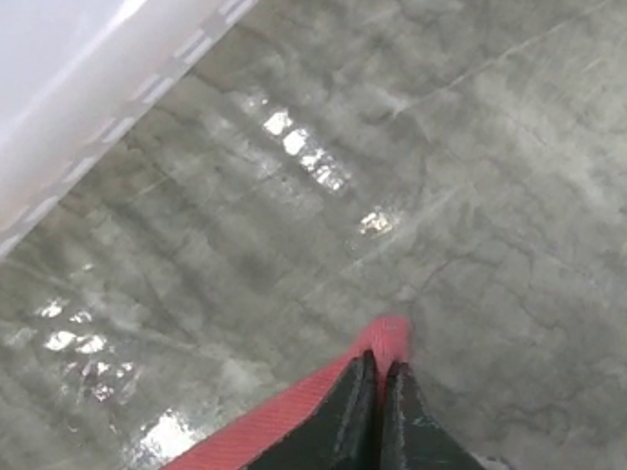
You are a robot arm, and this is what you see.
Now find how far the spot at pixel (472,363) is from the spot at pixel (285,279). [centimetres]
=> 4.5 cm
What's the depth to the spot at pixel (474,19) (centimetres)?
=> 15.3 cm
What distance is the spot at pixel (79,234) from the camera at (centimetres)?
=> 16.4 cm
What's the depth to the spot at pixel (310,401) (centimetres)?
=> 15.4 cm
If I'm looking through this camera, how far away is the spot at pixel (276,337) (centimetres)?
=> 15.7 cm
At what distance from the camera does the spot at pixel (412,414) appear (centimetres)?
=> 10.8 cm
Given 30 cm, is the spot at pixel (285,279) nearer the camera than that? Answer yes or no.
=> yes
distance camera the spot at pixel (472,363)
[centimetres]
=> 15.0 cm
